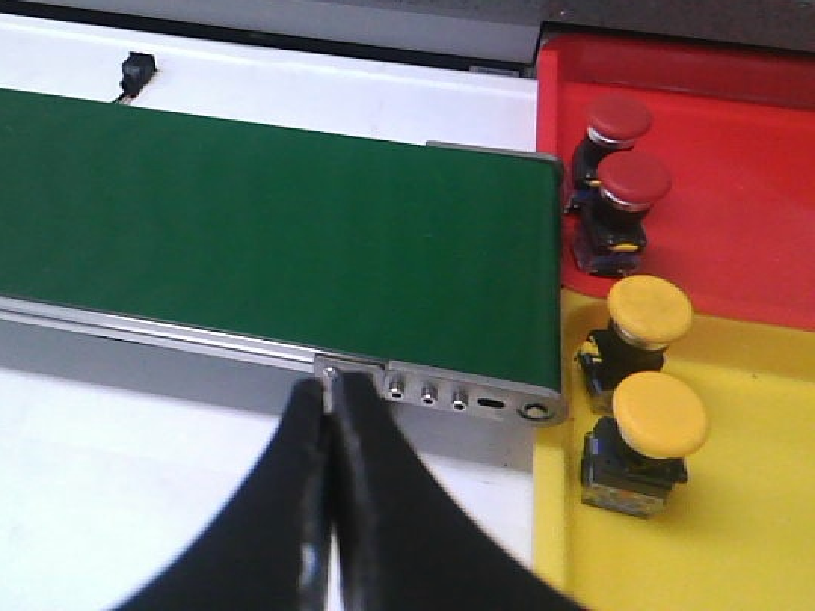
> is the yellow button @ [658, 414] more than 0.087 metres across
no
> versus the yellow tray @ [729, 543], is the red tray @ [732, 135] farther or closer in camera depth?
farther
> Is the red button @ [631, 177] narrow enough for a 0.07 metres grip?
yes
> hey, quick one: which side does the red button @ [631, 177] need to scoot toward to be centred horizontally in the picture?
left
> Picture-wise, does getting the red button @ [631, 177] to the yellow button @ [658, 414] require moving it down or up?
down
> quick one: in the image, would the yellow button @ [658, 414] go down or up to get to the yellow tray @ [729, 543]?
down
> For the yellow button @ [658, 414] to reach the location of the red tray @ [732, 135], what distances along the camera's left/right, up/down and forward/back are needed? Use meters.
right by 0.155 metres, then up by 0.145 metres, then forward by 0.230 metres
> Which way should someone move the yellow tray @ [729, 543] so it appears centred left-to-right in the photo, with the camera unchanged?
left
